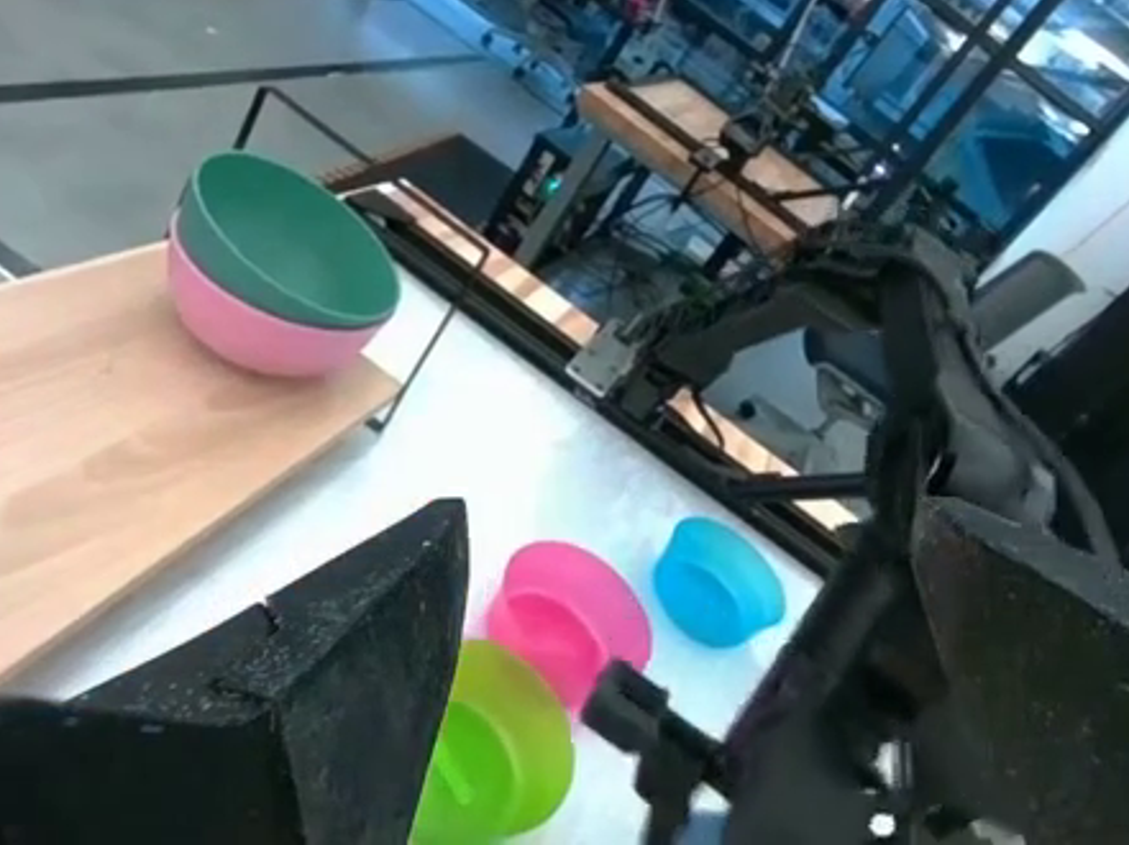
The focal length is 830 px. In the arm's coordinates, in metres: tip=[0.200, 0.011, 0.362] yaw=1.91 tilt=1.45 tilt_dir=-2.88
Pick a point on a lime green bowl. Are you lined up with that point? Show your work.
Lime green bowl: at (500, 764)
Going straight down, the gripper lands: below the image
Error right in the image: about 0.130 m
Error up in the image: about 0.236 m
Image right, in the arm's axes = (cos(yaw), sin(yaw)) = (cos(1.91), sin(1.91)) = (-0.333, 0.943)
Image up, in the arm's axes = (-sin(yaw), cos(yaw)) = (-0.943, -0.333)
Move = error right * image right + error up * image up = 0.130 * (-0.333, 0.943) + 0.236 * (-0.943, -0.333) = (-0.266, 0.044) m
New position = tip + move = (0.200, 0.011) + (-0.266, 0.044) = (-0.066, 0.055) m
Distance to move = sqrt((-0.266)^2 + 0.044^2) = 0.270 m
Lined up (within 0.02 m)? 0.270 >= 0.02, so no
